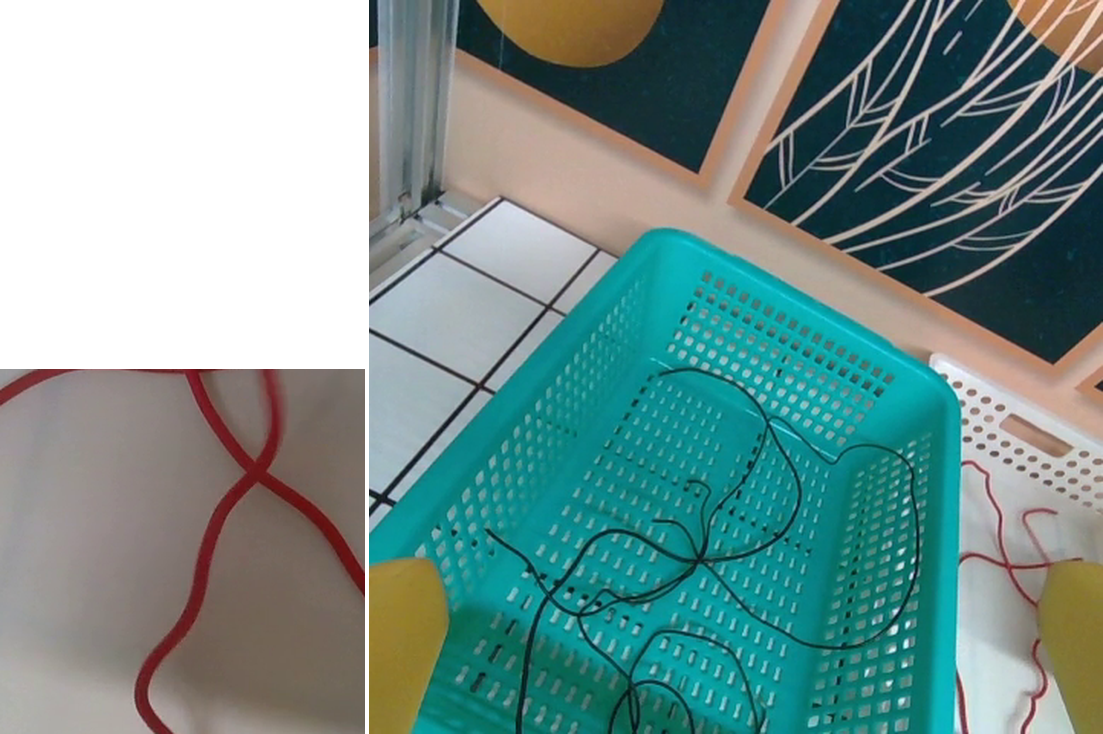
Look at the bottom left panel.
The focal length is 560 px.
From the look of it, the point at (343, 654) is 5 inches from the camera.
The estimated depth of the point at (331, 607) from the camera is 5 inches.
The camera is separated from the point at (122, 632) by 5 inches.
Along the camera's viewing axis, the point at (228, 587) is 5 inches out.
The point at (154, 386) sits 5 inches from the camera.
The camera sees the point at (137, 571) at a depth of 5 inches.
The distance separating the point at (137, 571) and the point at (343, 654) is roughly 2 inches.
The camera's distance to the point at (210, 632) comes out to 5 inches.
